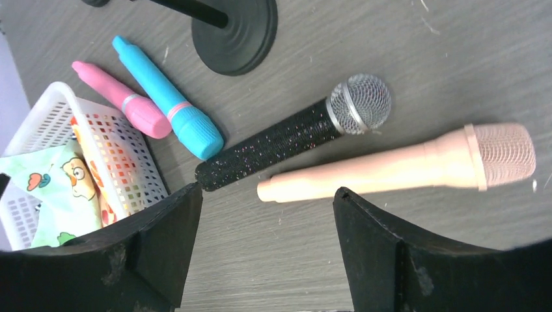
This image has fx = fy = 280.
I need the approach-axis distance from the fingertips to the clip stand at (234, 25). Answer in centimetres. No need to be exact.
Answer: 22 centimetres forward.
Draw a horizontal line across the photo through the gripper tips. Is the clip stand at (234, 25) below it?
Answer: No.
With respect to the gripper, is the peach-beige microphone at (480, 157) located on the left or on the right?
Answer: Hmm, right.
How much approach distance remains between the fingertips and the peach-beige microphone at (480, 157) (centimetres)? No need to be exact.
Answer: 4 centimetres along the approach axis.
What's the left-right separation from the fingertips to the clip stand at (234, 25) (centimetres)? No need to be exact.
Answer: Looks like 4 centimetres left.
